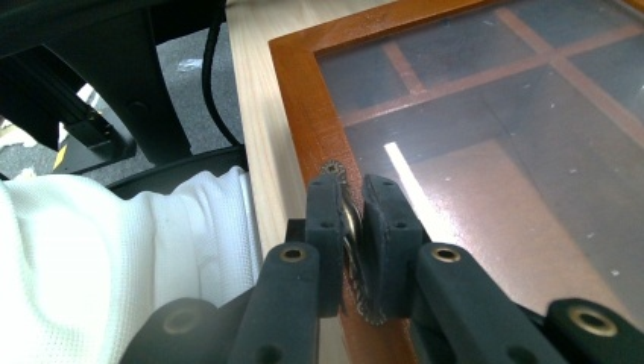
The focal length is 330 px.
The spot at pixel (35, 323) and the spot at pixel (287, 272): which is further from the camera? Answer in a sentence. When the spot at pixel (35, 323) and the spot at pixel (287, 272) are compared by camera distance, the farther is the spot at pixel (35, 323).
Pick the nearer of the spot at pixel (480, 181) and the spot at pixel (184, 103). Answer in a sentence. In the depth comparison of the spot at pixel (480, 181) and the spot at pixel (184, 103), the closer one is the spot at pixel (480, 181).
Tell me how far into the scene the spot at pixel (435, 149) sits, measured from the camera. (Unit: centimetres) Answer in a sentence. From the viewpoint of this photo, the spot at pixel (435, 149) is 18.4 cm away.
Are the camera and the spot at pixel (506, 91) more than 30 cm apart? Return a boolean. false
How far off is the spot at pixel (506, 91) from the spot at pixel (415, 179)? (Unit: centimetres) Answer in a sentence. Taking depth into account, the spot at pixel (415, 179) and the spot at pixel (506, 91) are 8.5 cm apart.
how far away is the spot at pixel (287, 272) from the spot at pixel (184, 103)
(Unit: centimetres) Answer in a sentence. A string stretched from the spot at pixel (184, 103) to the spot at pixel (287, 272) would measure 152.2 cm.
How far into the scene is the spot at pixel (415, 179), counting from the camera? (Unit: centimetres) Answer in a sentence. From the look of it, the spot at pixel (415, 179) is 17.6 cm from the camera.
